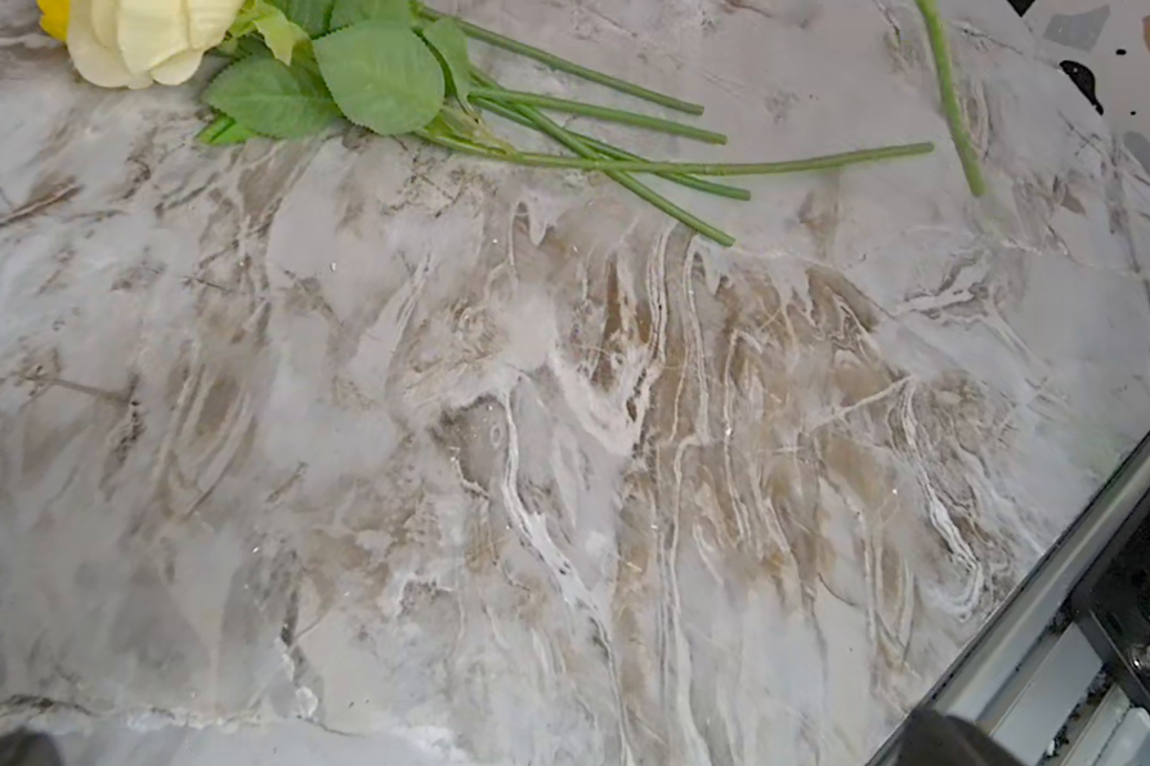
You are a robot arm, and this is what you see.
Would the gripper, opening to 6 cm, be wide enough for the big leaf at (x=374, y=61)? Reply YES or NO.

YES

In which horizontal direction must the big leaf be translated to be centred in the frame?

right

